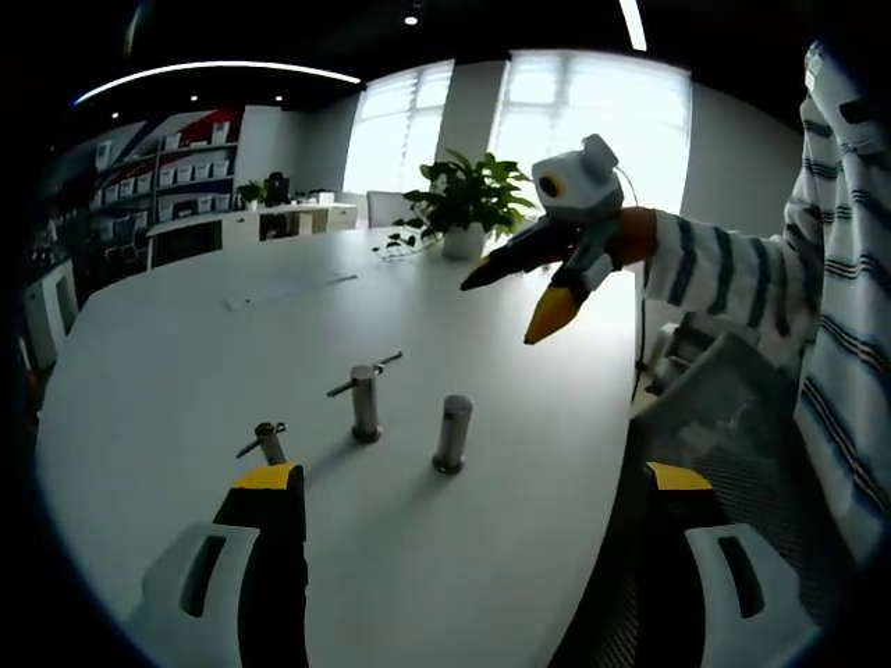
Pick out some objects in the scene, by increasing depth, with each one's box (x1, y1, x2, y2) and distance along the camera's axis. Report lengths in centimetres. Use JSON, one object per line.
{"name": "metal T-handle pin", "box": [237, 422, 287, 466], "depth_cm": 13.5}
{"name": "metal cylinder", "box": [432, 395, 473, 475], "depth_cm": 20.8}
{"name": "metal cylinder", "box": [351, 365, 383, 443], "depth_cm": 22.1}
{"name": "green potted plant", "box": [384, 150, 535, 260], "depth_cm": 81.6}
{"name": "green potted plant", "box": [237, 181, 266, 212], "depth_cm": 215.1}

